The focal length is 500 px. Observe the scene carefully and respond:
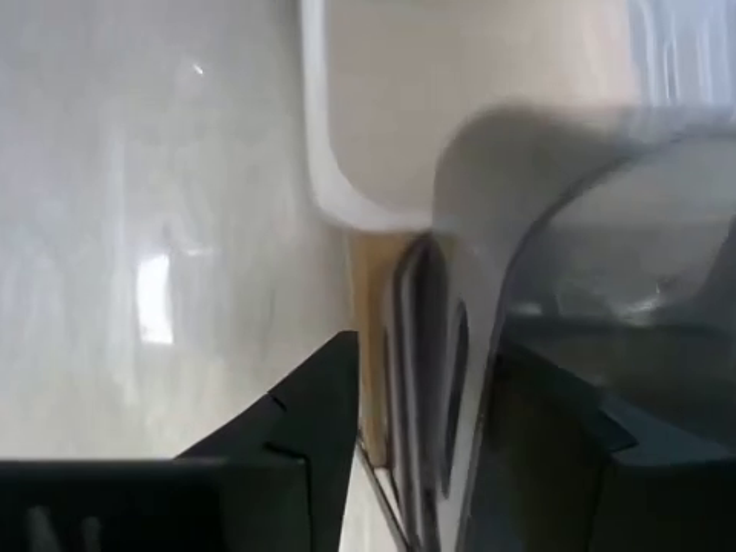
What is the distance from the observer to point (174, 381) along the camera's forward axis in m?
0.29

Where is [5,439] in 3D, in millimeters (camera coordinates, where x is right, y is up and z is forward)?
(-196, -88, 273)

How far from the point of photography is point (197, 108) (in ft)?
0.98

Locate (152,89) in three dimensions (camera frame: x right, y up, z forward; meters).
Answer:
(-0.125, 0.108, 0.293)

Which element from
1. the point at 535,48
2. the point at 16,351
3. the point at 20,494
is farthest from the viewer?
the point at 535,48

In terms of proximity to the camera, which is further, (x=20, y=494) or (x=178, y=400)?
(x=178, y=400)

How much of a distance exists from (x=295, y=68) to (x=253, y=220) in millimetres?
98

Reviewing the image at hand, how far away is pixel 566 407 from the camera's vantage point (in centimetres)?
7.2

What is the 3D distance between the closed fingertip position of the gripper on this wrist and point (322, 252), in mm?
208

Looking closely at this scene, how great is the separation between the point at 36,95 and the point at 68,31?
0.04 metres

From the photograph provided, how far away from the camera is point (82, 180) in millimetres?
284

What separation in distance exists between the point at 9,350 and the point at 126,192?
105 millimetres

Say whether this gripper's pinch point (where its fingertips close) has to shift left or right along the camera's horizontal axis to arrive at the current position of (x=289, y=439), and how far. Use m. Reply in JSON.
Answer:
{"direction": "left", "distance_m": 0.024}

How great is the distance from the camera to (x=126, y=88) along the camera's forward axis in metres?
0.29

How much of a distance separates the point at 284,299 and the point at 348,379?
0.744ft

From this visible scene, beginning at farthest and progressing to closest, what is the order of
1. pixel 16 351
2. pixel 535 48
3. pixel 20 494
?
pixel 535 48
pixel 16 351
pixel 20 494

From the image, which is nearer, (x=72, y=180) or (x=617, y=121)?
(x=72, y=180)

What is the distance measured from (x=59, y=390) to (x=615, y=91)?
397 millimetres

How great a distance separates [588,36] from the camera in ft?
1.10

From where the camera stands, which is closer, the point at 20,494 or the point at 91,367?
the point at 20,494

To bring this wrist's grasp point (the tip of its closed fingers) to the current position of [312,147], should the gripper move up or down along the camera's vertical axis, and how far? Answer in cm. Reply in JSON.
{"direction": "up", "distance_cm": 9.8}

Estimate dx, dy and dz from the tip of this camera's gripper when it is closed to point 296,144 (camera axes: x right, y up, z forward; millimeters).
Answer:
(-58, 99, 200)

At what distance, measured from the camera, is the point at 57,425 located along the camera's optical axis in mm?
278

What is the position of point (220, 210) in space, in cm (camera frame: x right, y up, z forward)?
(-8.7, 3.9, 29.9)

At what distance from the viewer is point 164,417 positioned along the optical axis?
289mm

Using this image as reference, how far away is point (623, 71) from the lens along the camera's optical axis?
339 millimetres

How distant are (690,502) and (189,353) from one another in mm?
282
